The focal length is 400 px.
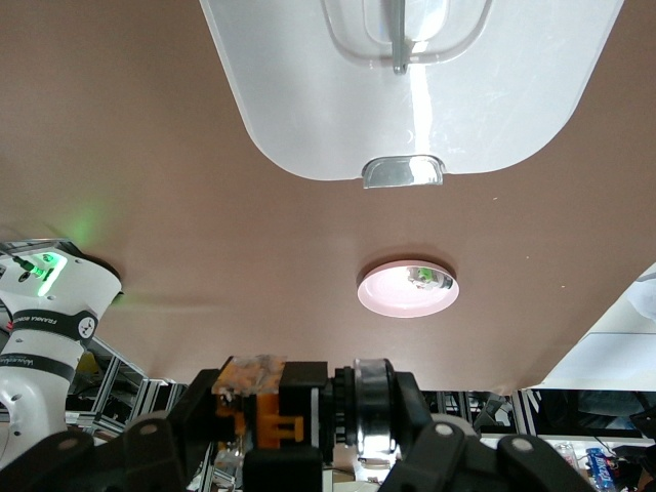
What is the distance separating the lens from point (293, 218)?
606 mm

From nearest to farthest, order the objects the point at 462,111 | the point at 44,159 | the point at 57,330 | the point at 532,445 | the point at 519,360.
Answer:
1. the point at 532,445
2. the point at 462,111
3. the point at 44,159
4. the point at 57,330
5. the point at 519,360

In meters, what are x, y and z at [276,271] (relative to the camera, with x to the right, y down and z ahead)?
(-0.101, 0.038, 0.727)

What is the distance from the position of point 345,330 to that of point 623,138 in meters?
0.634

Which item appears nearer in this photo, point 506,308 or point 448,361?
point 506,308

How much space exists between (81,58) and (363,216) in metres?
0.390

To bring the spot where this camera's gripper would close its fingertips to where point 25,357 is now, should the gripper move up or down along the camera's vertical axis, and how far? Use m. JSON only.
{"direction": "down", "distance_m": 0.109}

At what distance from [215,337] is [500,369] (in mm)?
756

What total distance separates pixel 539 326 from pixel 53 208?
3.098ft

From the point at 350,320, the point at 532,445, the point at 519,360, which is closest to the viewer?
the point at 532,445

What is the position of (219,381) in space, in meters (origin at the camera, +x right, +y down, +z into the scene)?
(-0.040, 0.047, 0.142)

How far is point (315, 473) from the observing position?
0.394 ft

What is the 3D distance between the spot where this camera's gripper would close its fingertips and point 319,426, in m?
0.031

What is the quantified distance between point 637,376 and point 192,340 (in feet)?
3.959

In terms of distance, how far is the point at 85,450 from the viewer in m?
0.102

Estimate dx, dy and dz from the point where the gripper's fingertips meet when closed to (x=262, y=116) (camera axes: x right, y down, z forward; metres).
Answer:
(-0.038, -0.158, 0.119)

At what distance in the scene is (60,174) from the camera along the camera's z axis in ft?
1.819

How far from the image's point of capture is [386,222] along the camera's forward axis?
0.602m

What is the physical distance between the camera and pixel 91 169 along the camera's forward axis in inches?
21.40

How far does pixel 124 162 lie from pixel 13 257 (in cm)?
37.7

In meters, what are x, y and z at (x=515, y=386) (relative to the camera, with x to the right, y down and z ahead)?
(0.547, 0.407, 1.175)

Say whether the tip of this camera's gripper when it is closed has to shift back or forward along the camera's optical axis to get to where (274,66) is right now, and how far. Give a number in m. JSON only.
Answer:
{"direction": "forward", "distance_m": 0.087}

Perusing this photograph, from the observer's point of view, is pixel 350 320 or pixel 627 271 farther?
pixel 350 320

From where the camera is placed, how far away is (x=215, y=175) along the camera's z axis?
0.542 meters

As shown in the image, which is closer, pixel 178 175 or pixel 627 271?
pixel 178 175

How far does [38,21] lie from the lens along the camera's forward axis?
1.268 ft

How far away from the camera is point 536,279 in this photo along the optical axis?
0.706m
